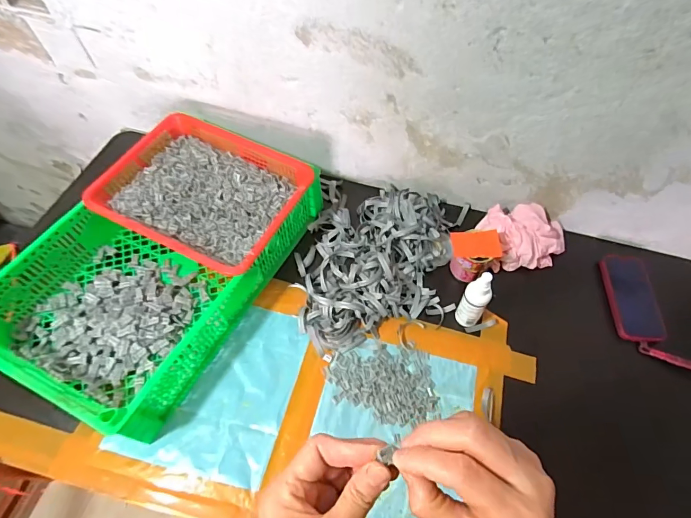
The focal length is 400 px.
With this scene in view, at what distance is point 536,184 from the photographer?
0.679m

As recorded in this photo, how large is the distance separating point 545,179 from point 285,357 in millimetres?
523

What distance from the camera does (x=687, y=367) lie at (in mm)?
581

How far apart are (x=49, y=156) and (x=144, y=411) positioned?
873mm

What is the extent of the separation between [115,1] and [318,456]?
0.733 m

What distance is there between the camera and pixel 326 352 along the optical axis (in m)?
0.624

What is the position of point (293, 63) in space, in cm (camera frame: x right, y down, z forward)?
(-7.8, -30.6, 64.1)

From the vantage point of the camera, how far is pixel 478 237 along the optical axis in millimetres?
647

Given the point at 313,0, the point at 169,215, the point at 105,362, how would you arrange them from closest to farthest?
the point at 313,0 → the point at 105,362 → the point at 169,215

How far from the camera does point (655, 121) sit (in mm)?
519

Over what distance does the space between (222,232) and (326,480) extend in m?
0.495

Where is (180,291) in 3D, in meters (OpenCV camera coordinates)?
(-0.257, 0.052, 0.668)

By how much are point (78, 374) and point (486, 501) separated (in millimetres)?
596

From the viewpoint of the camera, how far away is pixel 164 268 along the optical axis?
696 millimetres

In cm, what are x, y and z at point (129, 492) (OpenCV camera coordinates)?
(-27.2, 29.7, 54.1)

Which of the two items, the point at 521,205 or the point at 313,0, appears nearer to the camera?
the point at 313,0

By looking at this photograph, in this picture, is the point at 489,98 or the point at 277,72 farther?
the point at 277,72

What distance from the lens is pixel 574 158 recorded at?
61.5 cm

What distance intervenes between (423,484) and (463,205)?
612mm

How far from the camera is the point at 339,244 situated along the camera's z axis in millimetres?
721

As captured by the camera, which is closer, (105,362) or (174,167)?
(105,362)

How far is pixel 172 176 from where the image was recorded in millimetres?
717

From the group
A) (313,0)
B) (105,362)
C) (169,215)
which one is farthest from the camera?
(169,215)
